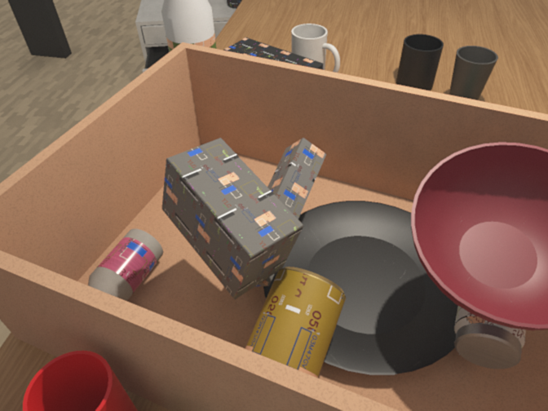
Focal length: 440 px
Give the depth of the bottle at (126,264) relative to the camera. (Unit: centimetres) Its depth is about 51.0 centimeters.
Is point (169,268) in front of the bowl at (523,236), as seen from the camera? No
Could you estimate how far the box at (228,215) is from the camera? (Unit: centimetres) 38.9 centimeters or so.
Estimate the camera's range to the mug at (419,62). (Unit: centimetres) The depth is 80.4 centimeters.
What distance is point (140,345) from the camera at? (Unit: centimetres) Roughly 34.7 centimeters.
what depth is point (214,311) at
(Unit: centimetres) Depth: 51.8 centimeters.
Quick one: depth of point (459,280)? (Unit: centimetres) Depth: 43.9 centimeters.
